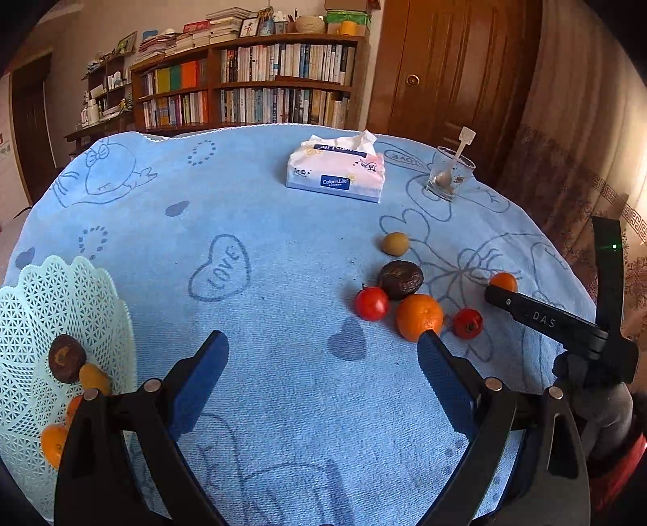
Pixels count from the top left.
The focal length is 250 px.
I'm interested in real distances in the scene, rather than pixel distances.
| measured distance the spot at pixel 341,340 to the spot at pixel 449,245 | 8 in |
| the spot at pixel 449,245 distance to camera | 11 in |
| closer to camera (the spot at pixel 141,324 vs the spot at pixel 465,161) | the spot at pixel 141,324 |
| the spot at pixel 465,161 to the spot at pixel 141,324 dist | 20 in |
